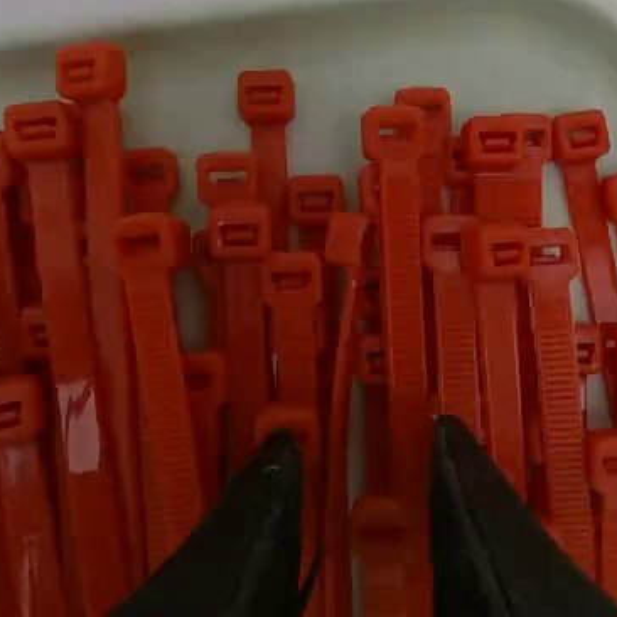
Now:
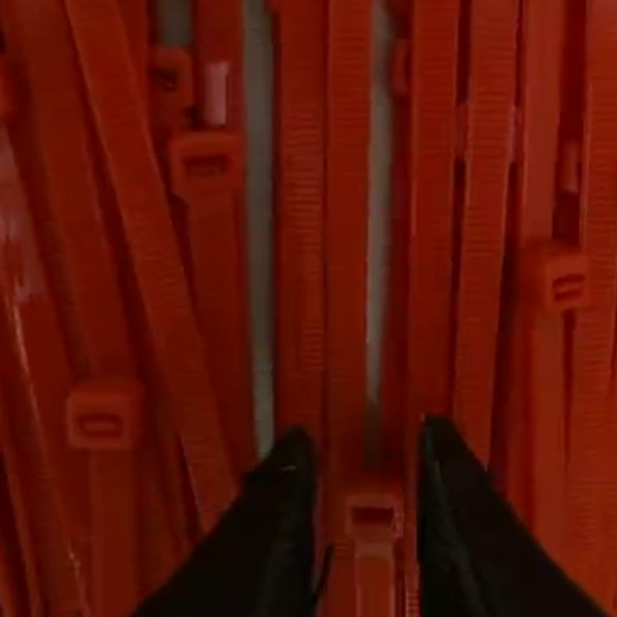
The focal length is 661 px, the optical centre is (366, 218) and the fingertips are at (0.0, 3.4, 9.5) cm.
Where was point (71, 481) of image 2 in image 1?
out of view
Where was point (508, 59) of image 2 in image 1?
[469, 353]
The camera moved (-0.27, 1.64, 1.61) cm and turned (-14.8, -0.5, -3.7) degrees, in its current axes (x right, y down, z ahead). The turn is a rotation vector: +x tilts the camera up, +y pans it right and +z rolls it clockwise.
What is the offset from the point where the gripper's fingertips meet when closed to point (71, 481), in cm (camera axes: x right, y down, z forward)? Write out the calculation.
Same point in image 1: out of view, so can't triangulate
Depth by eye ≈ 9.1 cm
Right of the camera = (x − centre x) × depth ÷ focal length = (71 − 366) × 9.1 ÷ 661 = -4.1 cm
Down from the camera = (y − centre y) × depth ÷ focal length = (481 − 218) × 9.1 ÷ 661 = 3.6 cm
From the fingertips = (right, down, depth) − fingertips = (-4.1, 3.6, 9.1) − (0.0, 3.4, 9.5) = (-4.1, 0.2, -0.4) cm
Between the fingers? maybe
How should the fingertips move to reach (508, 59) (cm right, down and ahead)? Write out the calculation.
Same point in image 1: (469, 353)
Lens distortion: small
Corrected for the turn = (469, 353) rotated by (14.8, 0.5, 3.7) degrees = (470, 187)
Disparity in y = 187 − 59 = 128 px
Pixels from centre = 187 − 218 = -31 px
Depth = (focal length × move down − pixels from centre × move ahead) ÷ disparity = (661 × 1.64 − (-31) × 1.61) ÷ 128 = (1084.04 − (-49.91)) ÷ 128 = 1133.95 ÷ 128 = 8.9 cm
Right of the camera = (x − centre x) × depth ÷ focal length = (508 − 366) × 8.9 ÷ 661 = 1.9 cm
Down from the camera = (y − centre y) × depth ÷ focal length = (59 − 218) × 8.9 ÷ 661 = -2.1 cm
From the fingertips = (right, down, depth) − fingertips = (1.9, -2.1, 8.9) − (0.0, 3.4, 9.5) = (1.9, -5.5, -0.6) cm
Between the fingers? no
